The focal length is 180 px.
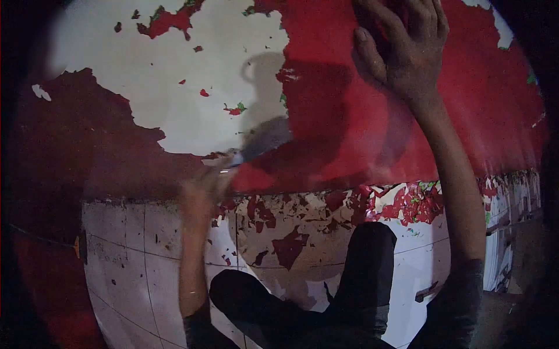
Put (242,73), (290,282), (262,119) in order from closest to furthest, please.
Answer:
(242,73)
(262,119)
(290,282)

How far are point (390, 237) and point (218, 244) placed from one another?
2.219ft

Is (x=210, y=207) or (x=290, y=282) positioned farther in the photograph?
(x=290, y=282)

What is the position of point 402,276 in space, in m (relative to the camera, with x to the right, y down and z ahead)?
(0.569, 0.439, 0.599)

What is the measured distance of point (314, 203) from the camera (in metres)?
0.729

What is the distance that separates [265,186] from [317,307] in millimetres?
542

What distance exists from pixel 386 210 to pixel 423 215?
0.236 meters

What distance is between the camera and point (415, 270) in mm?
586

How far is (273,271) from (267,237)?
0.153m

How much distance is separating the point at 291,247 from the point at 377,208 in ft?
1.308

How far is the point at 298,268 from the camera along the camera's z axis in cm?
67.4

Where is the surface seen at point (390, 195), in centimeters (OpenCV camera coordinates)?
(48.8, 6.1, 68.6)

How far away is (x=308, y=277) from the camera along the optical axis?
2.147ft

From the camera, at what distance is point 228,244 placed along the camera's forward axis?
727 mm

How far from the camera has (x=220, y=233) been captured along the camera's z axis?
2.443ft

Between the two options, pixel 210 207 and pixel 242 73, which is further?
pixel 210 207

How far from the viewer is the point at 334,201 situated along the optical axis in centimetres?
72.3

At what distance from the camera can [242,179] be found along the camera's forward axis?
76.7 cm

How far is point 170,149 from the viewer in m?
0.315

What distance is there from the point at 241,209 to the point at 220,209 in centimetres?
9.9

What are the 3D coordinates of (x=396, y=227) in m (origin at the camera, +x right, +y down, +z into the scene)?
(0.524, 0.205, 0.668)

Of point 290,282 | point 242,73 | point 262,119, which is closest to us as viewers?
point 242,73
